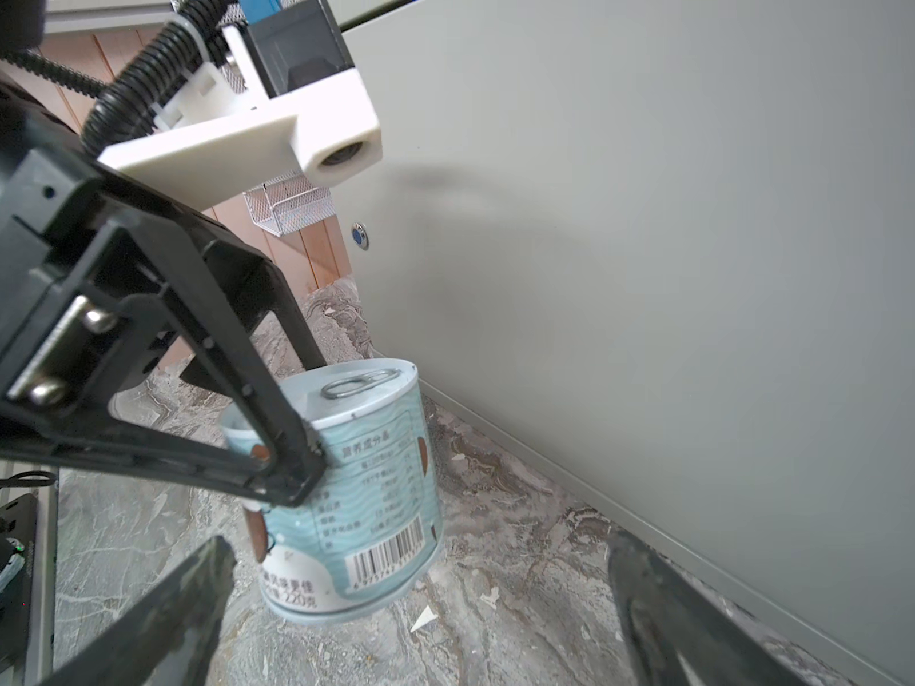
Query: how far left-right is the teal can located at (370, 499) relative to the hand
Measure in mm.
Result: For the teal can located at (370, 499): 14 millimeters to the left.
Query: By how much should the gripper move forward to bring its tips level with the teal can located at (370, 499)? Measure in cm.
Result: About 2.6 centimeters, forward only.
